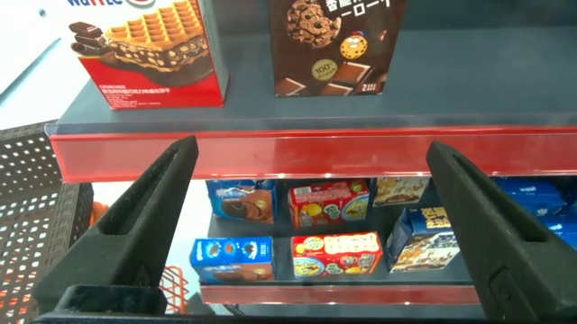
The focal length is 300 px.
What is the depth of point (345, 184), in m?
0.56
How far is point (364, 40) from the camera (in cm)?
20.6
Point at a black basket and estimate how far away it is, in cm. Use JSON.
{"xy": [45, 205], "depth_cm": 33.9}
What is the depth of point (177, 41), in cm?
19.8
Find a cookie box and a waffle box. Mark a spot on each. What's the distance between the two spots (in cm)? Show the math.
Cookie box: at (327, 255), depth ≈ 49.0 cm
Waffle box: at (142, 41), depth ≈ 19.7 cm
Difference across the image ≈ 28.5 cm
Depth difference = 49.0 - 19.7 = 29.3 cm
Distance = sqrt(difference across the image^2 + depth difference^2) = sqrt(28.5^2 + 29.3^2) = 40.9 cm
